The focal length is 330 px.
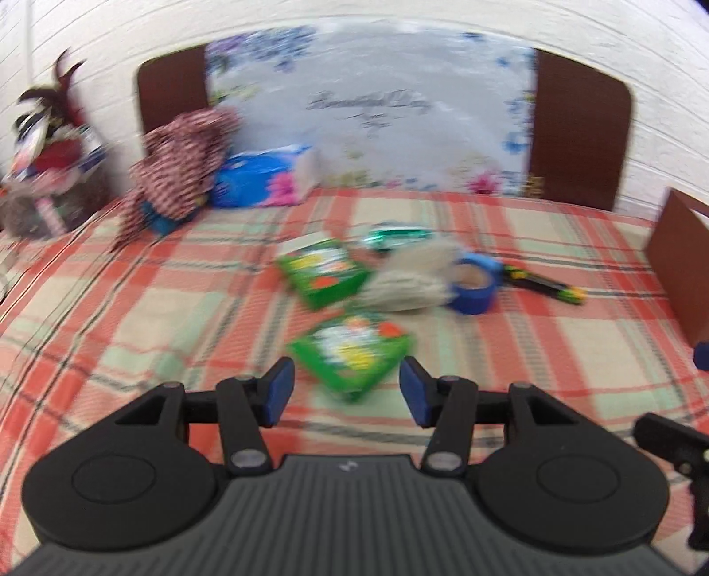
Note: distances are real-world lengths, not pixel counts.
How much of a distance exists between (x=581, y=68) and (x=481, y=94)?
0.599 ft

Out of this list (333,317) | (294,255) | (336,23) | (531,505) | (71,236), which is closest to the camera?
(531,505)

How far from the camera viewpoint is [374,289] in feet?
0.818

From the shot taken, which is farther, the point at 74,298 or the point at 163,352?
the point at 74,298

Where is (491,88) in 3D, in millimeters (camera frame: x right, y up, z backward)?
(203, 276, -369)

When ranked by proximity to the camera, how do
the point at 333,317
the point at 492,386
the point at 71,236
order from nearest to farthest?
the point at 492,386 → the point at 333,317 → the point at 71,236

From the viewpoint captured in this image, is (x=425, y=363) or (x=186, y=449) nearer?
(x=186, y=449)

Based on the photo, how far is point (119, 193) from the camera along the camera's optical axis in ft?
1.756

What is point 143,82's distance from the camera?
1.318ft

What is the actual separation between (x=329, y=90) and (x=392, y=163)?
0.462ft

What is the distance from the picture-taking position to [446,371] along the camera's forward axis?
213 mm

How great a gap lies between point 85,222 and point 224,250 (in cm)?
33.7

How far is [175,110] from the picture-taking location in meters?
0.429

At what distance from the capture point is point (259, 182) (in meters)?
0.398

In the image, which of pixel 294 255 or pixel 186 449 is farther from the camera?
pixel 294 255

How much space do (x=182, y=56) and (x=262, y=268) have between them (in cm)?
39.0

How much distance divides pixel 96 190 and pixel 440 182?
0.605 metres

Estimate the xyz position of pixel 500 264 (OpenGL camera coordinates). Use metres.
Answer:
(0.145, 0.021, -0.286)

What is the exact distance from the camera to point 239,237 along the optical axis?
357 millimetres

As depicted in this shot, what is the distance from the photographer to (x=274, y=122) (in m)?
0.433

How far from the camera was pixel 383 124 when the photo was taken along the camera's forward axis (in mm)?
424

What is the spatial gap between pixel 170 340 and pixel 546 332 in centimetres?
30.3

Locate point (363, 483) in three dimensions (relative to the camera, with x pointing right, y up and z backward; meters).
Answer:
(0.003, -0.037, -0.055)
